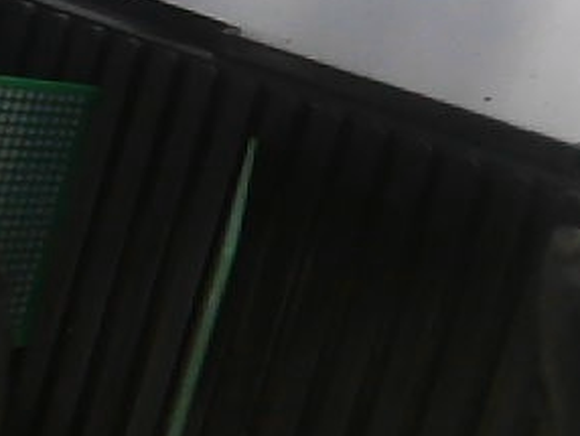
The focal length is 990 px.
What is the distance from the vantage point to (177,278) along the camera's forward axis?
0.206 meters

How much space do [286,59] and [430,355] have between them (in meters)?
0.072

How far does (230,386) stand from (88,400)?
34 mm

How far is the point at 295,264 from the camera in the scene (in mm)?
197

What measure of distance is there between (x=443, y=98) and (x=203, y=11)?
0.063 m

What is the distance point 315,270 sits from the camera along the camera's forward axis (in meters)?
0.196

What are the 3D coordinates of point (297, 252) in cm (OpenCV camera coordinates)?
(0.1, 0.7, 19.7)

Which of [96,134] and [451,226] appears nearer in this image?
[451,226]

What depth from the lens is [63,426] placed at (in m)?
0.220

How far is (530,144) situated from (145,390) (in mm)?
93

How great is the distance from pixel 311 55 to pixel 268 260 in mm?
57

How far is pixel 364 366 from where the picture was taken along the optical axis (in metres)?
0.194

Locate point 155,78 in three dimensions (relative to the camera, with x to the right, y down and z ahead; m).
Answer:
(-0.028, -0.029, 0.204)

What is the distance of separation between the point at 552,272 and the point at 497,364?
7.9 centimetres

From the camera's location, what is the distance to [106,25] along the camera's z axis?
0.209 metres

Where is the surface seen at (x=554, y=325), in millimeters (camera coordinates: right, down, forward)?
(28, 11, 109)

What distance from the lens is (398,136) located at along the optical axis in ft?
0.617

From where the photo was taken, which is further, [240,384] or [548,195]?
[240,384]

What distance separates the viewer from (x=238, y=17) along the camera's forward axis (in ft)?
0.776

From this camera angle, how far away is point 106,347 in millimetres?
214
